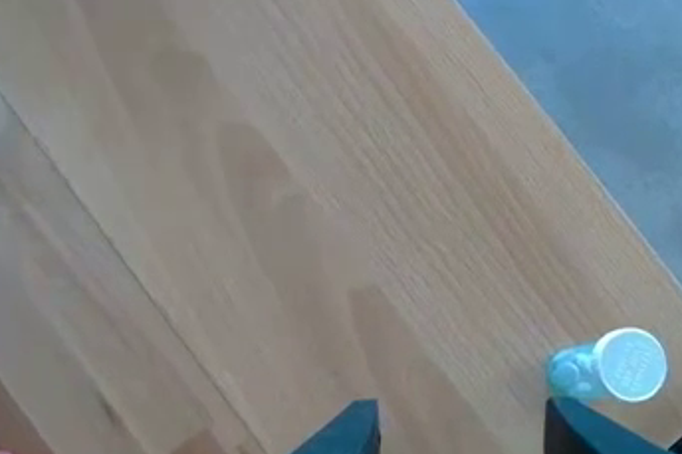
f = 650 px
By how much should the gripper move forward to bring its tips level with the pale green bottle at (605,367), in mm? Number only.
110
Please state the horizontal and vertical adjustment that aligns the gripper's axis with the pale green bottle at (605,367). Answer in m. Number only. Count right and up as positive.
[0.057, -0.041]
